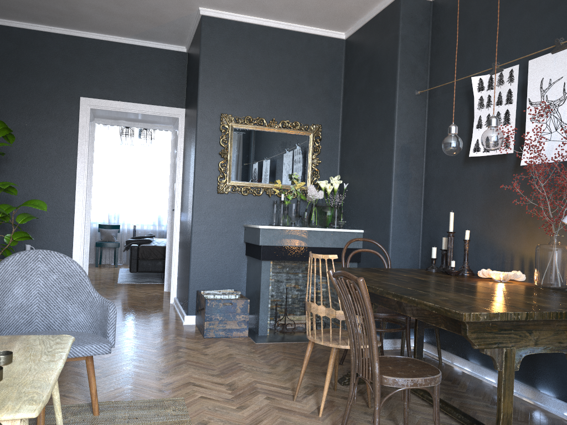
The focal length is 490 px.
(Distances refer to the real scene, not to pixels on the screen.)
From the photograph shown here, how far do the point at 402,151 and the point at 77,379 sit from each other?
2.95m

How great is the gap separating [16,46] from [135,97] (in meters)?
1.29

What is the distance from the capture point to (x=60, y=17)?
5.03 m

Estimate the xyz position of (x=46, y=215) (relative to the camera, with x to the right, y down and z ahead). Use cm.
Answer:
(-257, -5, 533)

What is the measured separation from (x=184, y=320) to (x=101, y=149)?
6.20m

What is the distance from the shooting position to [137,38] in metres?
5.53

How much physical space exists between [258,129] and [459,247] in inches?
87.8

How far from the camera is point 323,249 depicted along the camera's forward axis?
14.6ft

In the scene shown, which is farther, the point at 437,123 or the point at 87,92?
the point at 87,92

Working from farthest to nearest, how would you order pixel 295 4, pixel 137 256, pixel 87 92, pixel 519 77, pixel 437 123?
pixel 137 256 → pixel 87 92 → pixel 295 4 → pixel 437 123 → pixel 519 77

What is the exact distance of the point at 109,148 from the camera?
981 centimetres

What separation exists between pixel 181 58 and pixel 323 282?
10.1ft

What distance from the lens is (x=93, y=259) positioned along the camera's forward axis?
9742 mm

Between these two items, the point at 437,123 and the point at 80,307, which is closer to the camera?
the point at 80,307

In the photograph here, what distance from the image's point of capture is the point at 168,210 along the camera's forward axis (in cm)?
664

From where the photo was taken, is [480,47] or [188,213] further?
[188,213]

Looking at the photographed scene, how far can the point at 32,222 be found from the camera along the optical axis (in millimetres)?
5283

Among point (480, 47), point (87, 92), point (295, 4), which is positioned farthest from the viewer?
point (87, 92)

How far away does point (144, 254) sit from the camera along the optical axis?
7406mm

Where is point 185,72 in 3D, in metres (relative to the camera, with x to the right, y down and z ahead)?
(-1.15, -1.74, 5.76)

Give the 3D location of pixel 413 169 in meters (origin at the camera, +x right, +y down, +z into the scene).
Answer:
(1.10, -0.43, 4.14)

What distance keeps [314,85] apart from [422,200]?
1.72 meters

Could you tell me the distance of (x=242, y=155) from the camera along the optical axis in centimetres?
479
